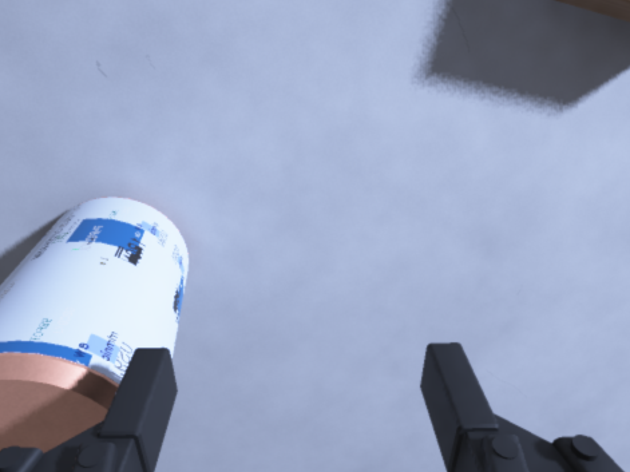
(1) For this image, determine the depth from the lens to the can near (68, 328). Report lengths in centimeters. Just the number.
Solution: 12.3
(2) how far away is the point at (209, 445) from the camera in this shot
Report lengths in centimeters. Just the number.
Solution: 29.2
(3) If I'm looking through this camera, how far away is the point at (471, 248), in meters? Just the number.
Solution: 0.261
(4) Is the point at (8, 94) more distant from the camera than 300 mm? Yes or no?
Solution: no
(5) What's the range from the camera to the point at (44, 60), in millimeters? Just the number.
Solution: 187
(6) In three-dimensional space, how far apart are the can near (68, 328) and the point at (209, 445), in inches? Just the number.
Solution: 7.9
